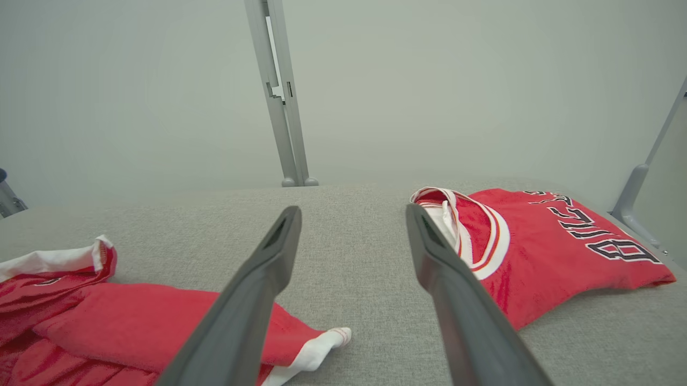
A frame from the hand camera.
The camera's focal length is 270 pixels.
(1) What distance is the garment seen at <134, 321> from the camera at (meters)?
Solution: about 0.187 meters
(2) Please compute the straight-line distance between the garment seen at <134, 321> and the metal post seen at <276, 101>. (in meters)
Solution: about 0.584 meters
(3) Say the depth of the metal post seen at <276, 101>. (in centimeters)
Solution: about 67.0 centimeters
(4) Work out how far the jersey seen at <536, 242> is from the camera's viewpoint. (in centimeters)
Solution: about 24.5 centimeters
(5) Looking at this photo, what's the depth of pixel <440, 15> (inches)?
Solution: about 21.8 inches
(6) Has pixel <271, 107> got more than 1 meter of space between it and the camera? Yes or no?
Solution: no
